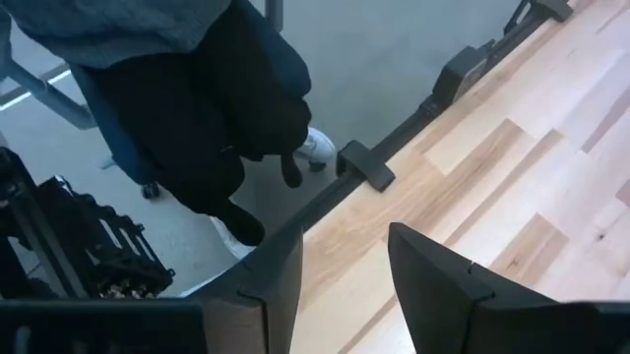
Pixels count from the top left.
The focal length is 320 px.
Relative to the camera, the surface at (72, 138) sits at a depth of 117.7 cm.
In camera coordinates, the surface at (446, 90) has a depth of 35.3 cm.
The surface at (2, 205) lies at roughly 31.1 cm from the camera.
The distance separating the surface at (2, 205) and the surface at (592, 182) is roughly 60.1 cm.
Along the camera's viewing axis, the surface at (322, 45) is 128.2 cm out.
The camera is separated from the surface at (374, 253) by 30.9 cm.
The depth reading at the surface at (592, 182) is 33.5 cm.
